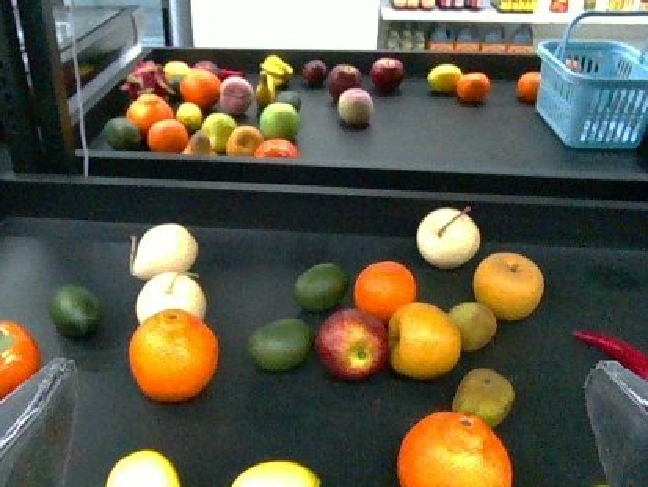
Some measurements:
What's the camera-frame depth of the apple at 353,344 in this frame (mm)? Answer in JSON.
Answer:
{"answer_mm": 706}
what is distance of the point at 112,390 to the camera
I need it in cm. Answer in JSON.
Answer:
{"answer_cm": 70}
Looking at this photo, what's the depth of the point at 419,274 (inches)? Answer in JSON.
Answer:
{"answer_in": 37}
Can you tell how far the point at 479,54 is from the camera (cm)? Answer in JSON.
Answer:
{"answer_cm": 175}
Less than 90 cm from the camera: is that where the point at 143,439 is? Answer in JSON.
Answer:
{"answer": true}
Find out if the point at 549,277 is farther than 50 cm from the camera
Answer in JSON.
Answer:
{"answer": true}
